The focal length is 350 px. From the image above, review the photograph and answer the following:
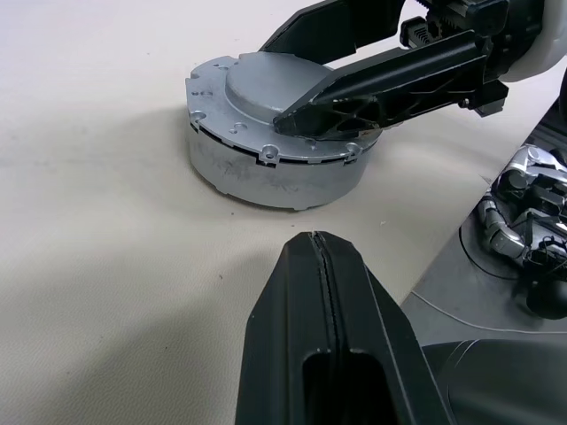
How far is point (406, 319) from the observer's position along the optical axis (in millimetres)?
65

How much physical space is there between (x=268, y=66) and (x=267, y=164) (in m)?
0.055

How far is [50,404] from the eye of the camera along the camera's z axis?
91mm

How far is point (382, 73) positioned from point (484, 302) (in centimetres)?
93.8

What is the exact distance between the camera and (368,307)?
0.204ft

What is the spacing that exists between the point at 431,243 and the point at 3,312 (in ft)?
0.528

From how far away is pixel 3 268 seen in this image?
112 millimetres

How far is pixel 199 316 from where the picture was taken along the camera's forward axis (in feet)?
0.376

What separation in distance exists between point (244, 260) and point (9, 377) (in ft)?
0.249

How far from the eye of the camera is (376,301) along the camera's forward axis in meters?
0.064

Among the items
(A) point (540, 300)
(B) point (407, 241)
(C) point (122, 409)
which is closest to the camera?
(C) point (122, 409)

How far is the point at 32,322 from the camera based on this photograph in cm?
10.3

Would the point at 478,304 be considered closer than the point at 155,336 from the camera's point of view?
No

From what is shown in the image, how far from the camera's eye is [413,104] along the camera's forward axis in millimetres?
122

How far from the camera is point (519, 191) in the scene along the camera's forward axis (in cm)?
100.3

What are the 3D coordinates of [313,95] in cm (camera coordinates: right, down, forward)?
(1.1, -4.3, 12.5)

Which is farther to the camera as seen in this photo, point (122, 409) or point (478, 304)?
point (478, 304)

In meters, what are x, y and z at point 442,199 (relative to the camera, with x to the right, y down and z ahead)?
(0.083, -0.007, 0.180)

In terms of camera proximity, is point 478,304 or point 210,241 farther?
point 478,304

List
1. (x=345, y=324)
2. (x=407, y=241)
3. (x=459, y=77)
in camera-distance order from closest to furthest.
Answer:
(x=345, y=324), (x=459, y=77), (x=407, y=241)

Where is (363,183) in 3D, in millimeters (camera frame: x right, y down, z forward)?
(41, -15, 176)

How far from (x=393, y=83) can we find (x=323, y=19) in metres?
0.066

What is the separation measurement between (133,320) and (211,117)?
3.16 inches
